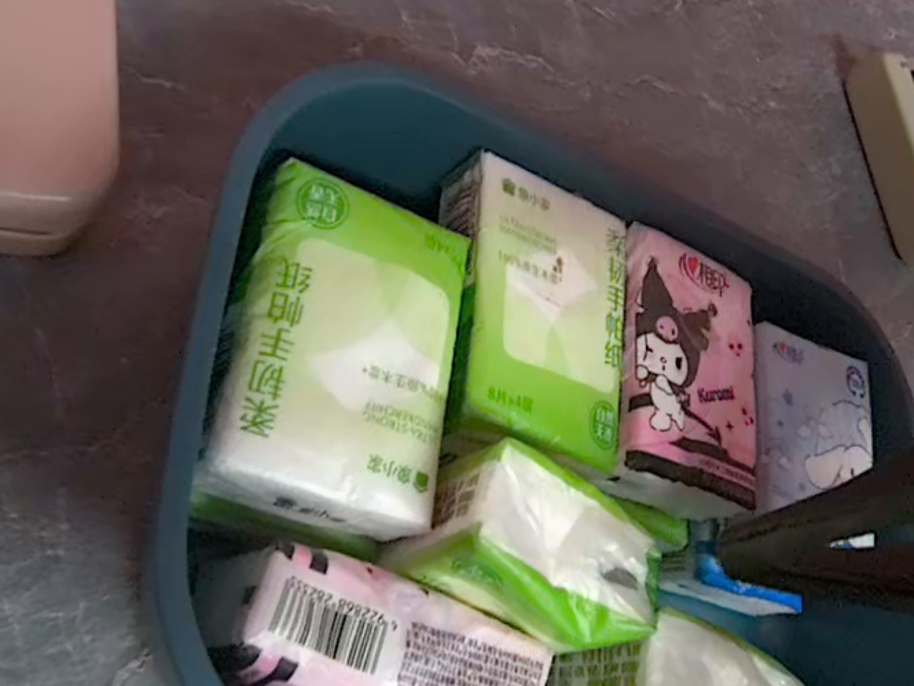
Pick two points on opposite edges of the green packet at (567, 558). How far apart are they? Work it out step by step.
True size: about 5.6 cm
Endpoints: (436, 497), (655, 599)
Size in pixels = sqrt((655 - 436)^2 + (599 - 497)^2) = 242 px
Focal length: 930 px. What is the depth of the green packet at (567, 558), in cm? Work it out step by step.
Distance from the camera = focal length * true size / size in pixels = 930 * 5.6 / 242 = 21.5 cm
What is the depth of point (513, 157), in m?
0.256
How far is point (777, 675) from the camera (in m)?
0.234
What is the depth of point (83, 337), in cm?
23.6
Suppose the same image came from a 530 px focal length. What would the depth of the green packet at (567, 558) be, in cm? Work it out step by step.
Distance from the camera = focal length * true size / size in pixels = 530 * 5.6 / 242 = 12.3 cm
